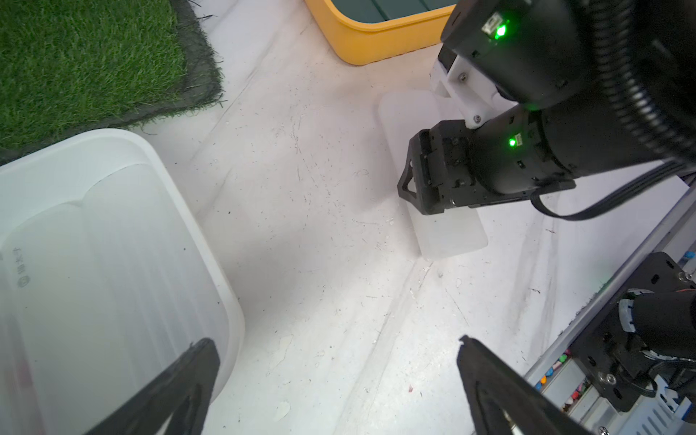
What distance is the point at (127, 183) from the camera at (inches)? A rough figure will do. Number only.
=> 10
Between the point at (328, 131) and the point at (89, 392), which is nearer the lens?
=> point at (89, 392)
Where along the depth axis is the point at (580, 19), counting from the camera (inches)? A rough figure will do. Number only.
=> 4
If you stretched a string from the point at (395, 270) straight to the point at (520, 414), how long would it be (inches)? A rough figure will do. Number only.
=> 9
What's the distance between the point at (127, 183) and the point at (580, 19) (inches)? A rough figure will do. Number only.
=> 14
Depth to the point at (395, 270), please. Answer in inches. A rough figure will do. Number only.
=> 11
